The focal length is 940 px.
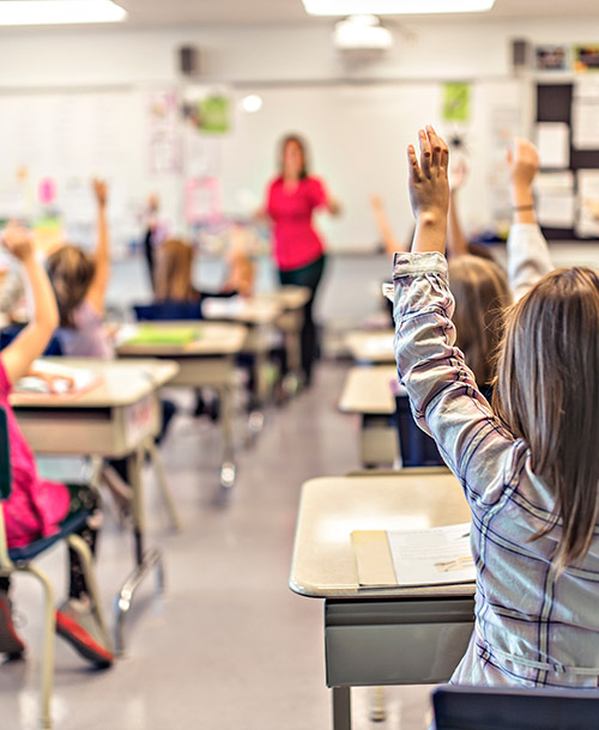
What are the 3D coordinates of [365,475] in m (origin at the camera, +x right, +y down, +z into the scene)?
(0.14, 0.23, 1.95)

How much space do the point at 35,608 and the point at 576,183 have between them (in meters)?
5.20

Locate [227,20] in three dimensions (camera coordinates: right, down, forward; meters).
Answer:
(-0.52, -2.45, 6.68)

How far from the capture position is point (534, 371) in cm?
104

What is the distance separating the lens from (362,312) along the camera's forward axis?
7.14 meters

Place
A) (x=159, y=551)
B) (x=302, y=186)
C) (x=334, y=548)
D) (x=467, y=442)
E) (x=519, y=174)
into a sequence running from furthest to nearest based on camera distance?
(x=302, y=186), (x=159, y=551), (x=519, y=174), (x=334, y=548), (x=467, y=442)

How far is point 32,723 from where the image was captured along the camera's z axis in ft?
7.39

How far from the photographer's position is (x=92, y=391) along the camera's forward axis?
275 centimetres

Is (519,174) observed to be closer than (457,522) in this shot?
No

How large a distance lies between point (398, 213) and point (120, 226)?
2100 millimetres

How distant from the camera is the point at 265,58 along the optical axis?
22.4 feet

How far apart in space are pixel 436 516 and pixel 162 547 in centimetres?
194

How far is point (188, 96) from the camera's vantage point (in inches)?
271

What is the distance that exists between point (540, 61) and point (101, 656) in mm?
5498

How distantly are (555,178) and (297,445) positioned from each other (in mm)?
3216

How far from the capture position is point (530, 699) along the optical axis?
2.77 ft

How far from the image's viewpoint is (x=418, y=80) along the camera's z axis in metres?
6.72

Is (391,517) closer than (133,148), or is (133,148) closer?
(391,517)

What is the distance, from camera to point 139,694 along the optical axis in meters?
2.37

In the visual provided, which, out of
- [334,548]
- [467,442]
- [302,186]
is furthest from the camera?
[302,186]

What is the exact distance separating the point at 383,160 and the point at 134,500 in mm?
4563

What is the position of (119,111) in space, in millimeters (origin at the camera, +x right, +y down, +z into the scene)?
(-1339, -1882, 6965)

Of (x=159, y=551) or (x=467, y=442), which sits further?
(x=159, y=551)
